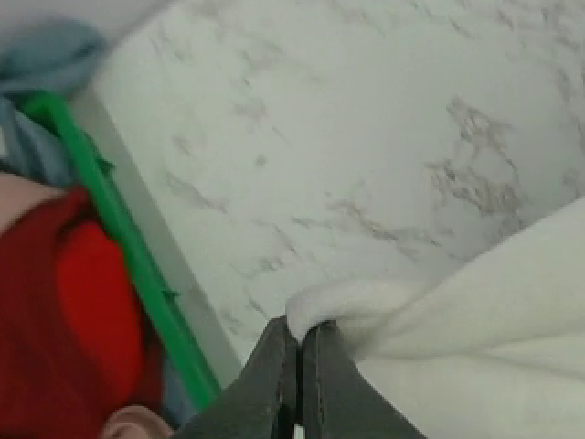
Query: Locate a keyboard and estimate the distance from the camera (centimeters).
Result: Not in view.
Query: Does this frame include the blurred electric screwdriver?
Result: No.
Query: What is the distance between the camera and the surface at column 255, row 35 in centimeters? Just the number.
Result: 58.0
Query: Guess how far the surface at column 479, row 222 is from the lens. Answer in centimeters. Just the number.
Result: 48.5
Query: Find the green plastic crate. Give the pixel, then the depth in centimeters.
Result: column 132, row 267, 49.7 centimeters
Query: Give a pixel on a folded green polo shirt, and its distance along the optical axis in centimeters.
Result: Folded green polo shirt not visible.
